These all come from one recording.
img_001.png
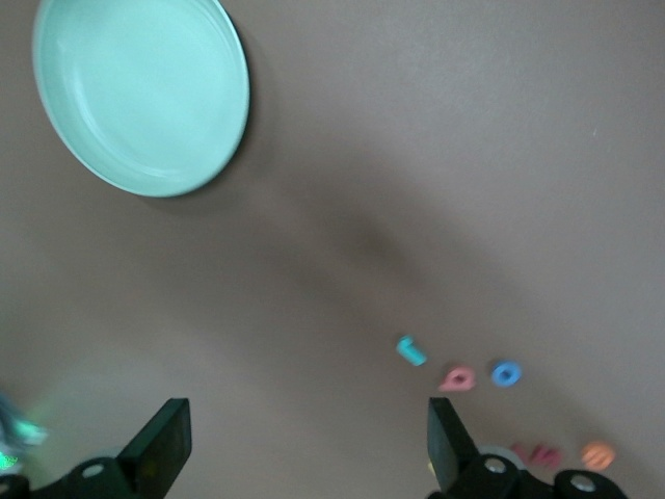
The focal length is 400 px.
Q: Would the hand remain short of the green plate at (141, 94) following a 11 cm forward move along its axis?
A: Yes
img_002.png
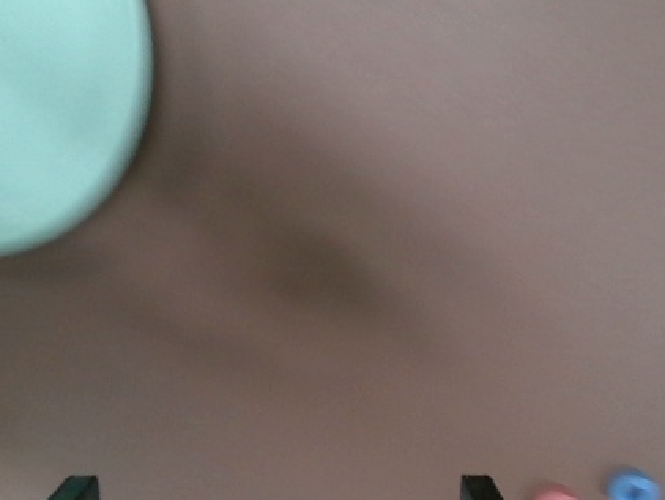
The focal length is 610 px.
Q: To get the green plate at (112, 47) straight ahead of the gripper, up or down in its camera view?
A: Up
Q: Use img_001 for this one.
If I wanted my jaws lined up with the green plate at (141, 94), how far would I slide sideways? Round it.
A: Left: 17 cm
